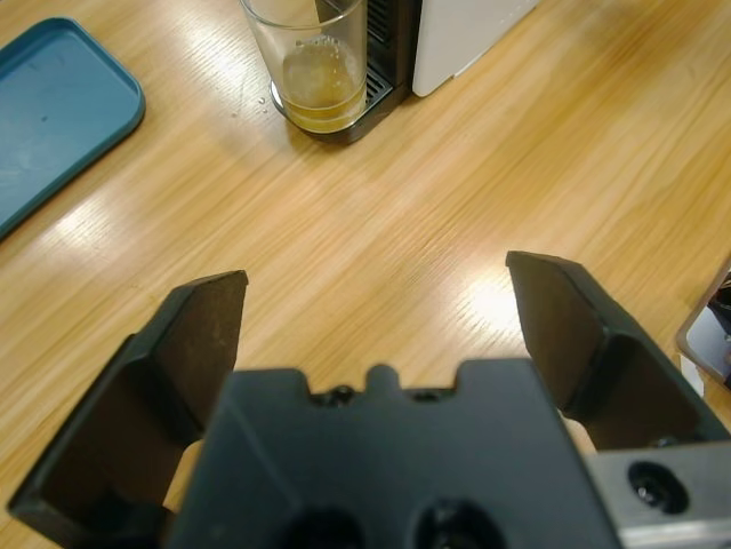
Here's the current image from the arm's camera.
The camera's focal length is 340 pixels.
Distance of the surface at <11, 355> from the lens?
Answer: About 24.5 cm.
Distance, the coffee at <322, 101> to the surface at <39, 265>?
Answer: They're about 25.4 cm apart.
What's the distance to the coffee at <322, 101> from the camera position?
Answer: About 23.5 cm.
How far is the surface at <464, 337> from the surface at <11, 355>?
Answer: roughly 33.8 cm
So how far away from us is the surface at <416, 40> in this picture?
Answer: Around 24.0 cm.
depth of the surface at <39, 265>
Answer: Its depth is about 26.1 cm.
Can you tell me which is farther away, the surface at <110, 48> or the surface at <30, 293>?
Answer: The surface at <110, 48> lies farther out.
